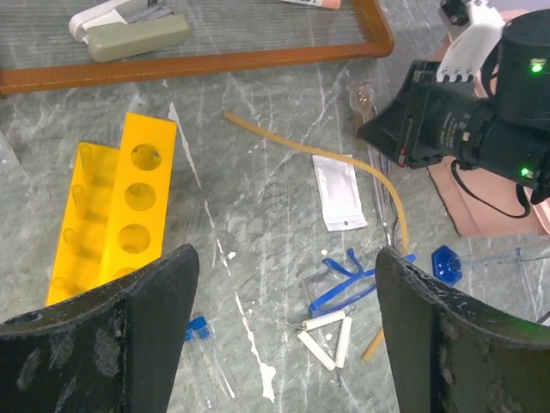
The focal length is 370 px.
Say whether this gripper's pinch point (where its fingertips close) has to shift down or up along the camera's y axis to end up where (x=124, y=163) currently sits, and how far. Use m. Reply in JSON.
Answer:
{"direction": "up", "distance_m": 0.050}

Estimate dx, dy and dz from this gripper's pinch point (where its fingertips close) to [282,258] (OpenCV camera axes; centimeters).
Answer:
(0.4, 3.9, 26.3)

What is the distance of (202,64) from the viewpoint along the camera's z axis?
412 millimetres

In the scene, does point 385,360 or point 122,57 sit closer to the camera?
point 122,57

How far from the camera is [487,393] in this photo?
0.06 metres

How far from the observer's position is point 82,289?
31.9cm

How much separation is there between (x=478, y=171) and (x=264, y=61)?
30.0cm

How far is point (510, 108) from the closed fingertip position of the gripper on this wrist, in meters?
0.22

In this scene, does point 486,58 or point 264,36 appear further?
point 264,36

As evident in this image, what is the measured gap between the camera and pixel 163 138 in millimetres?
300

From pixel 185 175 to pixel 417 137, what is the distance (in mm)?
235

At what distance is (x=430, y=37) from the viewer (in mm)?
636

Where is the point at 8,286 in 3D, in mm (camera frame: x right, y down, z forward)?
(-215, 65, 312)

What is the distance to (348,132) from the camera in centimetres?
50.0

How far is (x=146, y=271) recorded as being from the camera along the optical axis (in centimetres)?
11.2

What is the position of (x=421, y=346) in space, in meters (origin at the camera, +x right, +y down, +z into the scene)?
(0.036, 0.034, 0.088)

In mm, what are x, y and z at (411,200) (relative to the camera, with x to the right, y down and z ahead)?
(193, -9, 513)

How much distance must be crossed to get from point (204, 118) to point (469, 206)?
1.201ft

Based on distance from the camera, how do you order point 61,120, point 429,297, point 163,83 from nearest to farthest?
point 429,297
point 61,120
point 163,83

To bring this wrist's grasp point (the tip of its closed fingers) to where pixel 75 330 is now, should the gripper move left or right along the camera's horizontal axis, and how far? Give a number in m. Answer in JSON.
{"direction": "left", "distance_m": 0.041}

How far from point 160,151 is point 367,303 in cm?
29.4

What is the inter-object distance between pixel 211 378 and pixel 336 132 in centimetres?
32.7

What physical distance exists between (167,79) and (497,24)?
12.86 inches

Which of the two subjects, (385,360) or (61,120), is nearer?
(61,120)

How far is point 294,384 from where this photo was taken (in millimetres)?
380

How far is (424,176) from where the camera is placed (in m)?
0.54

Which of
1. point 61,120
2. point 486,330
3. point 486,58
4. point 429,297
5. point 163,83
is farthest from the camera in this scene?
point 163,83
